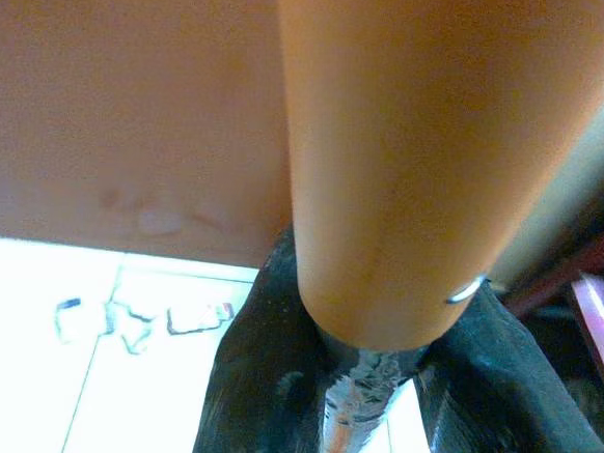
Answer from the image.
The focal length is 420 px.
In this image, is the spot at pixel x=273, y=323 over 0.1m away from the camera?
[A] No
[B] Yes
[A]
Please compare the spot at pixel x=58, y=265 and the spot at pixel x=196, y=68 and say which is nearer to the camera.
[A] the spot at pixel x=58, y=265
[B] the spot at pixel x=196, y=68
[B]
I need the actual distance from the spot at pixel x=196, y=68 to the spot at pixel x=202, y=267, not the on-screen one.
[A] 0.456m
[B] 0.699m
[A]
